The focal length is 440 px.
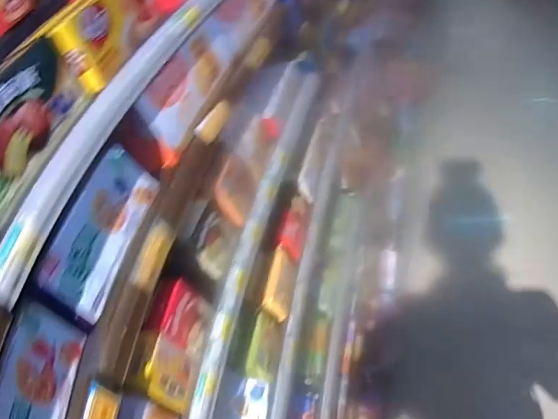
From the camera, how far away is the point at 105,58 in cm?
52.8

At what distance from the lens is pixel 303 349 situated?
1018 mm

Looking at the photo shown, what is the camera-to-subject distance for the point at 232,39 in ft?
2.59

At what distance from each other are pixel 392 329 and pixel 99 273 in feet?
3.82

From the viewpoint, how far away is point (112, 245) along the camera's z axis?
549 millimetres

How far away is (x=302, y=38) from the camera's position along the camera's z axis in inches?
42.97

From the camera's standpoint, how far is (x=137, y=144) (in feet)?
2.01

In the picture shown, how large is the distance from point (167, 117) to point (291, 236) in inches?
18.15

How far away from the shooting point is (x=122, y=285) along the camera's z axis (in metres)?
0.55

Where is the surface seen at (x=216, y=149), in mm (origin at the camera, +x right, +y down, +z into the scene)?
(-113, -102, 773)

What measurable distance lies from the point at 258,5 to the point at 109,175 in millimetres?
524

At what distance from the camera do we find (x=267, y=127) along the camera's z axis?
925mm

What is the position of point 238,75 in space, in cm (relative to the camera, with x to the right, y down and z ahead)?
(-8.7, -25.0, 82.4)

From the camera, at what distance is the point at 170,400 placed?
0.58 metres

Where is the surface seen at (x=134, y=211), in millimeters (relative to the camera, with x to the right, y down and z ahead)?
(-203, 5, 592)
